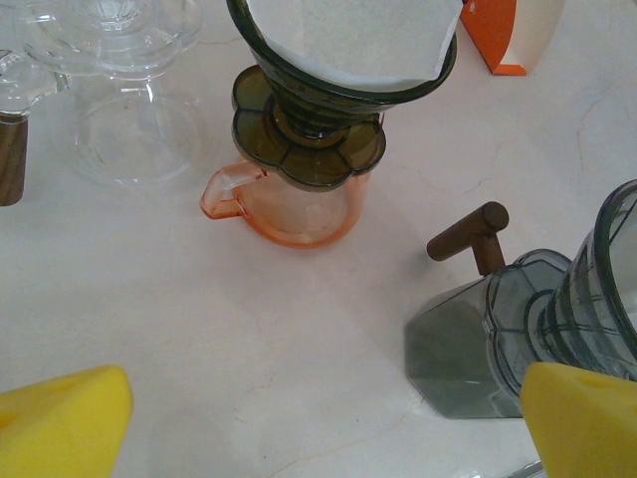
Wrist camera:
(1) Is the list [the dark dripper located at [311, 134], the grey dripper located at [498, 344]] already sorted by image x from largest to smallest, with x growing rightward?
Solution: no
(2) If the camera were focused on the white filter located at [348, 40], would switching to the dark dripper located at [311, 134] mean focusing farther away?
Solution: yes
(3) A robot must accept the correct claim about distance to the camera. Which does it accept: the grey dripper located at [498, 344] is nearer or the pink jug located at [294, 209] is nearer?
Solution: the grey dripper is nearer
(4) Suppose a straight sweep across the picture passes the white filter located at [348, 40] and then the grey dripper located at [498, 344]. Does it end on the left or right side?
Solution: right
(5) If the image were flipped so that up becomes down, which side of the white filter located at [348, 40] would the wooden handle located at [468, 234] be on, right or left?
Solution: right
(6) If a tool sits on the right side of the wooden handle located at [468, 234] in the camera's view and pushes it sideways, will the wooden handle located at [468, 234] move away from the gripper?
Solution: no
